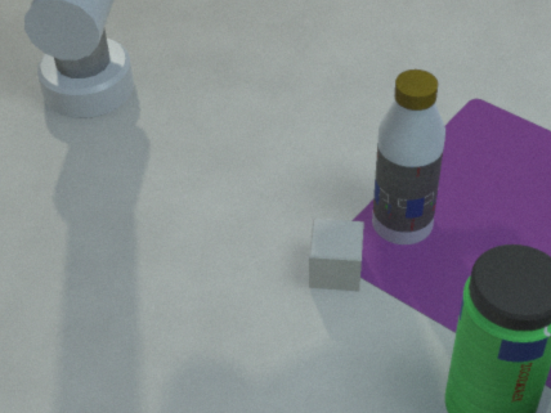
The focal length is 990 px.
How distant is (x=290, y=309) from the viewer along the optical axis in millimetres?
748

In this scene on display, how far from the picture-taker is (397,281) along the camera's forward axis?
0.763 m

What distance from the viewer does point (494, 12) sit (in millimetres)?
991

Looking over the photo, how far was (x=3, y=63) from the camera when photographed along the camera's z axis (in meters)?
0.954

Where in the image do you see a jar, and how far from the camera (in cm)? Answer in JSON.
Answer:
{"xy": [505, 341], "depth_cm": 58.1}

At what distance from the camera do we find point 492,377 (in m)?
0.611

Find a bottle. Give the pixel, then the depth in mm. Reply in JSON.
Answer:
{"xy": [408, 160], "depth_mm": 718}

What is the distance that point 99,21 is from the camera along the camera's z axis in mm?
830

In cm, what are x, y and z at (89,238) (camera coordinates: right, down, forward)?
(-14.9, 2.6, 80.1)

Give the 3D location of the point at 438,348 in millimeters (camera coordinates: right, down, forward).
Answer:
(118, 102, 722)

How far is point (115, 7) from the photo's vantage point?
101.2 centimetres

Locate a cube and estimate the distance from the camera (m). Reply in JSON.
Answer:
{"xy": [335, 255], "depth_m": 0.732}

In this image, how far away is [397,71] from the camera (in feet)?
3.060
